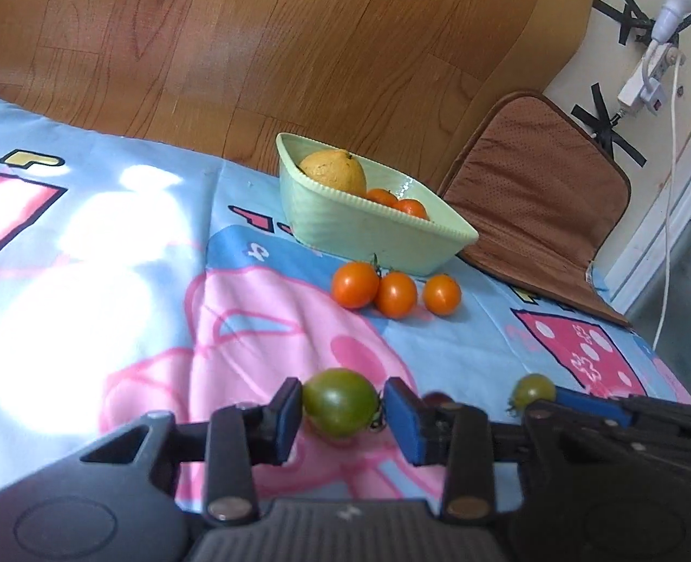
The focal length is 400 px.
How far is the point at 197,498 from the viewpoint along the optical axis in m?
0.12

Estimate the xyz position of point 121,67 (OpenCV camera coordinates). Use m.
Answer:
(-0.250, -0.240, 0.354)

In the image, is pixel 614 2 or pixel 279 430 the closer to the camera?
pixel 279 430

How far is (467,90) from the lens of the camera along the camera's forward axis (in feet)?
1.48

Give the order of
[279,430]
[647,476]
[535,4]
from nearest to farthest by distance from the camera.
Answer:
[647,476] → [279,430] → [535,4]

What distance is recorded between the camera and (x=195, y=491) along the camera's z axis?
0.12 meters

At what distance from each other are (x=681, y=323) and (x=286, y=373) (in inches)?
30.54

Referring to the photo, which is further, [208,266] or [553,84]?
[553,84]

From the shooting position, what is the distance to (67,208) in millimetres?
215

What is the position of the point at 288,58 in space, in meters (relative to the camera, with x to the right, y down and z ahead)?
(-0.062, -0.245, 0.394)

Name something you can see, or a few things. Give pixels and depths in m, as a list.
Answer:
- green bowl [339, 225]: 0.291 m
- yellow citrus [334, 170]: 0.334 m
- green tomato [339, 401]: 0.142 m

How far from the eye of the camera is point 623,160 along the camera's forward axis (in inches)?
22.35

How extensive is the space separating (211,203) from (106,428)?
0.690 feet

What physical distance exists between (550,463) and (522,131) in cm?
51.9

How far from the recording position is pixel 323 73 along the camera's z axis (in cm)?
41.3

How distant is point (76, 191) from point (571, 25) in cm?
57.0

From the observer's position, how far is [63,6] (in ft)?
0.94

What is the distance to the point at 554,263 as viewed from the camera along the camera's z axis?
604mm
